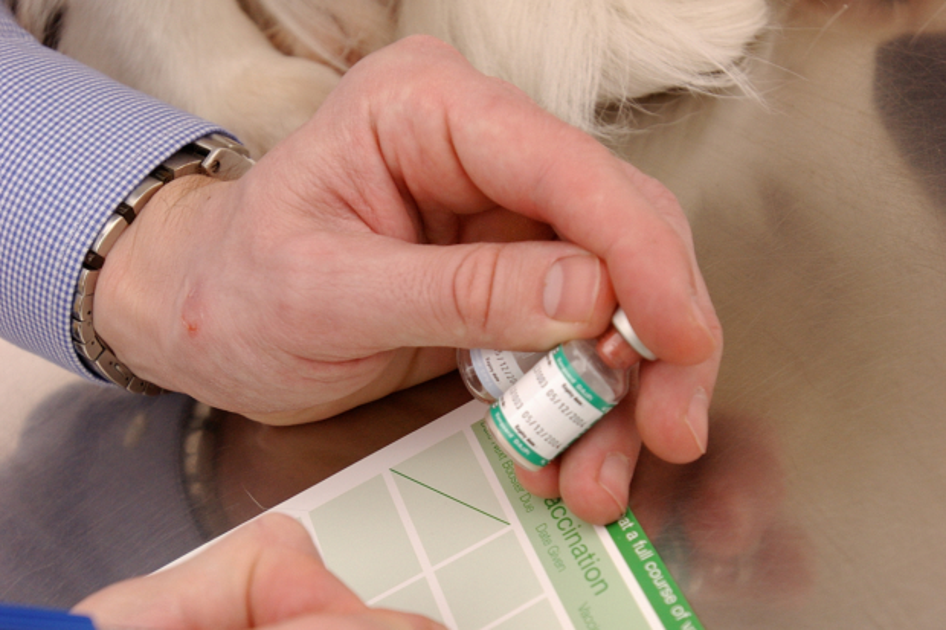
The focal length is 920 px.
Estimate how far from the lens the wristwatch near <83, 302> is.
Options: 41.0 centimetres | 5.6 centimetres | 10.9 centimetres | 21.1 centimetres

21.1 centimetres

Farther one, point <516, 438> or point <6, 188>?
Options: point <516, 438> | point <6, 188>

point <6, 188>

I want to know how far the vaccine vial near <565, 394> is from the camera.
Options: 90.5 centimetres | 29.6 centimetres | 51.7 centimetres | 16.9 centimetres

16.9 centimetres

